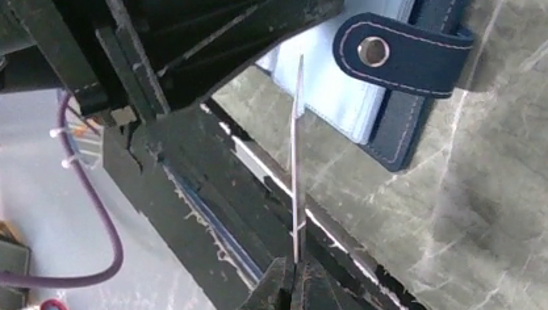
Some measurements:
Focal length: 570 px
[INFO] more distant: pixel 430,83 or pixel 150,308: pixel 150,308
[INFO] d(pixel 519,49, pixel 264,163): 15.3 centimeters
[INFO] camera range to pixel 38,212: 67.0 centimeters
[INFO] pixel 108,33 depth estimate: 17.2 centimeters
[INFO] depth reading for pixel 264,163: 30.1 centimeters
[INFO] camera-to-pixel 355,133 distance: 22.7 centimeters
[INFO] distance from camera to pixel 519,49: 17.8 centimeters
